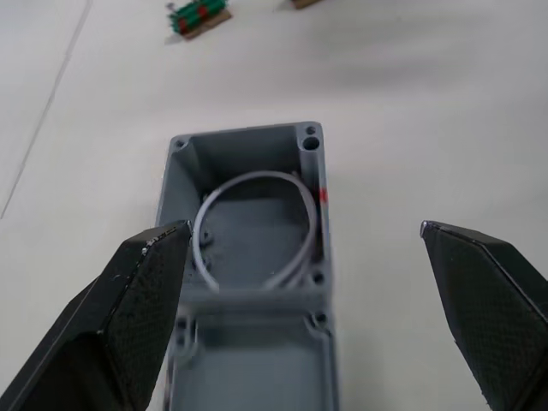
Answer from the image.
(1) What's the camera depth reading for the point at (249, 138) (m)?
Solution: Around 0.160 m.
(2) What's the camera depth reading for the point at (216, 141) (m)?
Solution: Around 0.162 m.
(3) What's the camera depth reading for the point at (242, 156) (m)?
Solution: Around 0.170 m.
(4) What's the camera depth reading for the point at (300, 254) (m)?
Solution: Around 0.142 m.
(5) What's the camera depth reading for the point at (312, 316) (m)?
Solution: Around 0.137 m.
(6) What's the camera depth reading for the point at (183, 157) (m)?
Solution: Around 0.162 m.
